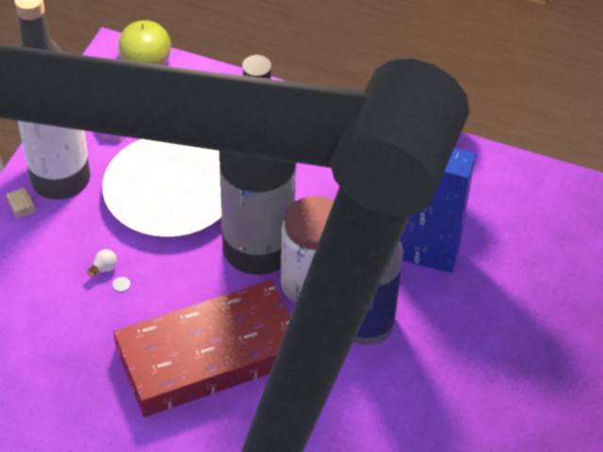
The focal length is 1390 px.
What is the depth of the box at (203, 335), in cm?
162.2
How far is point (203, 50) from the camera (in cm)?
324.2
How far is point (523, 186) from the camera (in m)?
1.77
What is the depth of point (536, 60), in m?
3.24
